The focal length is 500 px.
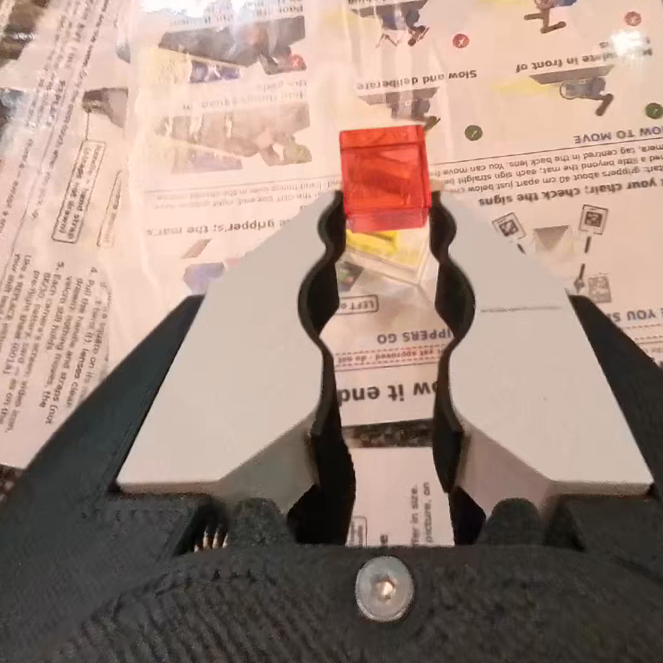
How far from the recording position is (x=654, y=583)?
0.056 m

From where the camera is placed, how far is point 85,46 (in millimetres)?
271

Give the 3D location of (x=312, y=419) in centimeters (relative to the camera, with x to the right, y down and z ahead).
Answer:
(-0.2, 1.2, 7.6)

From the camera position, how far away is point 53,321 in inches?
10.36

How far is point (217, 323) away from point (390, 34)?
0.716 feet

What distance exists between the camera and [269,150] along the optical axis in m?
0.248

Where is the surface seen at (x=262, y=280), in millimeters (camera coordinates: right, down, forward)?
(-13, -11, 101)

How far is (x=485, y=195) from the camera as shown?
22.5 centimetres

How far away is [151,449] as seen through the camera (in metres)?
0.075

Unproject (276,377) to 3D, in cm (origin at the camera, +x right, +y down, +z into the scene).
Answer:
(-0.8, 0.6, 8.2)

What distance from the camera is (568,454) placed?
6.8 cm

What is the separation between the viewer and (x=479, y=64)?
0.750 feet

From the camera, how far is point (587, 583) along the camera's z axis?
2.09 inches
